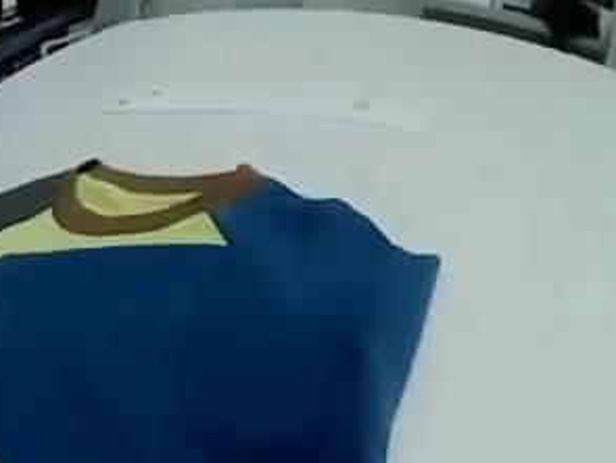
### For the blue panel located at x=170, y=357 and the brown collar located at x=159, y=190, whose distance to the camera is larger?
the brown collar

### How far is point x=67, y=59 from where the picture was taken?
67.7 centimetres

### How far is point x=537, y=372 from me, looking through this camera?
14.8 centimetres

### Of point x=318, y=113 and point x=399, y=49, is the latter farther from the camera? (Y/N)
Y

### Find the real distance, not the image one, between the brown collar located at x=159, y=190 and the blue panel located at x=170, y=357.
12.7 centimetres

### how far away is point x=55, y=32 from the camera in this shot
187.1 centimetres

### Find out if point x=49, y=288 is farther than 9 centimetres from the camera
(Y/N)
Y

